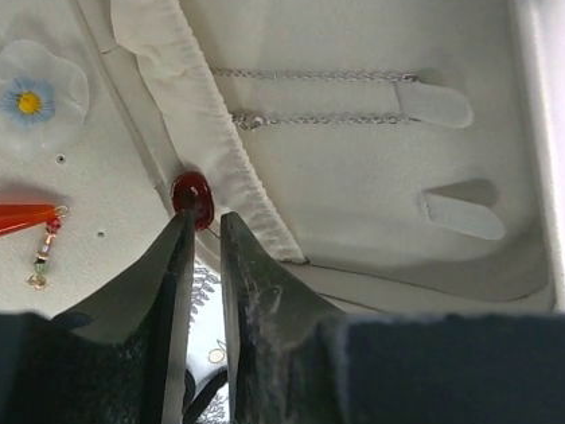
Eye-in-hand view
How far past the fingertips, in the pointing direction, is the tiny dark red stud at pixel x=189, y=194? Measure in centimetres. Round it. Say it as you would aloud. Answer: one centimetre
